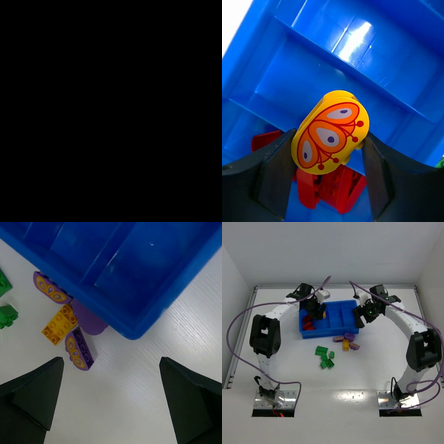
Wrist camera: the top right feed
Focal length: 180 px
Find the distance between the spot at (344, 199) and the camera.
That's 20.5 cm.
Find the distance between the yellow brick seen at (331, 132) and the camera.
That's 12.2 cm.
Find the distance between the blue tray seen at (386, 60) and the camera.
That's 21.8 cm.
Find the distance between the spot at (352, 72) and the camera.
That's 19.1 cm.
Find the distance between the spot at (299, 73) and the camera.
That's 21.4 cm.
